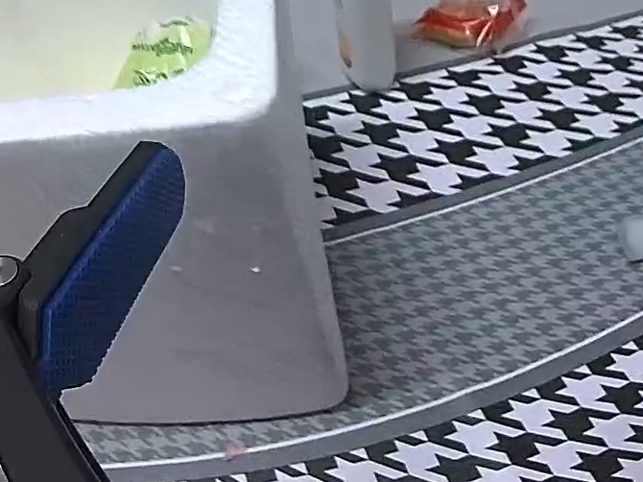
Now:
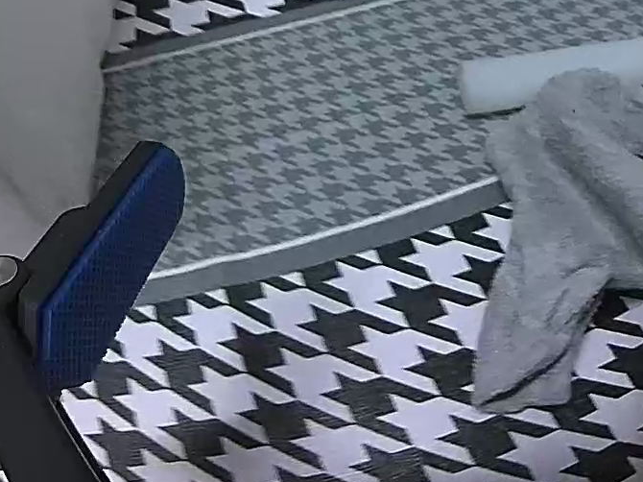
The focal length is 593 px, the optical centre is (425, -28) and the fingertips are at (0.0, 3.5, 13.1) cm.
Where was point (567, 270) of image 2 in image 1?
out of view
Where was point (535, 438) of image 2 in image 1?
out of view
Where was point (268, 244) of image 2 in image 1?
[506, 372]
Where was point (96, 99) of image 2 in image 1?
[326, 272]
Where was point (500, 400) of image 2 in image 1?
out of view
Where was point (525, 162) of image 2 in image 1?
out of view
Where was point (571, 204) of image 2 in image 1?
out of view
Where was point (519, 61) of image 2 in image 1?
out of view
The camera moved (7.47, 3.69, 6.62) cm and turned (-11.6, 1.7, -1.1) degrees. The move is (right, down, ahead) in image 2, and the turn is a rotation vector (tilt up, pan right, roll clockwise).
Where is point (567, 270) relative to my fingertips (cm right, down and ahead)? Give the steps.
In image 1: out of view, so can't triangulate
Depth by eye ≈ 13.5 cm
Right of the camera ≈ 3.6 cm
Down from the camera ≈ 7.6 cm
Offset = (right, down, depth) - fingertips = (3.6, 7.6, 13.5) - (0.0, 3.5, 13.1) = (3.6, 4.1, 0.4) cm
Between the fingers? no
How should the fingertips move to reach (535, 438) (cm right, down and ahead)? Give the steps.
In image 1: out of view, so can't triangulate
Depth by eye ≈ 11.9 cm
Right of the camera ≈ 2.9 cm
Down from the camera ≈ 12.3 cm
Offset = (right, down, depth) - fingertips = (2.9, 12.3, 11.9) - (0.0, 3.5, 13.1) = (2.9, 8.8, -1.2) cm
Between the fingers? no
